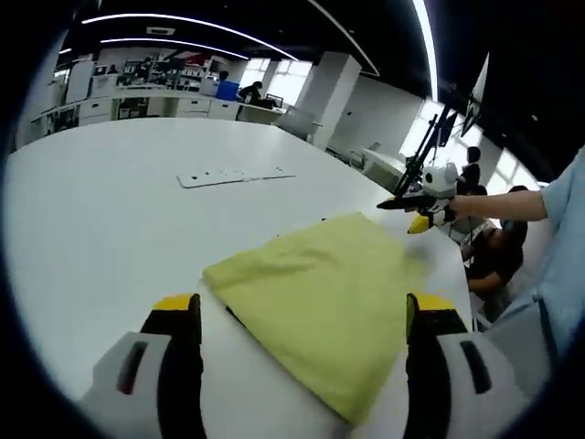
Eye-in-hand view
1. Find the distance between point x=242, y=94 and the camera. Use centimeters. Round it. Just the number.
205
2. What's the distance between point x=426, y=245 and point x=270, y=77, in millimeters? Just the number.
6428
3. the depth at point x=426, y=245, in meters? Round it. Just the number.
0.45
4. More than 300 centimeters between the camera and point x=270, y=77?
Yes.
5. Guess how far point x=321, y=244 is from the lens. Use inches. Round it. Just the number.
11
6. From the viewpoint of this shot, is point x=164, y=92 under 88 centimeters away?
No.
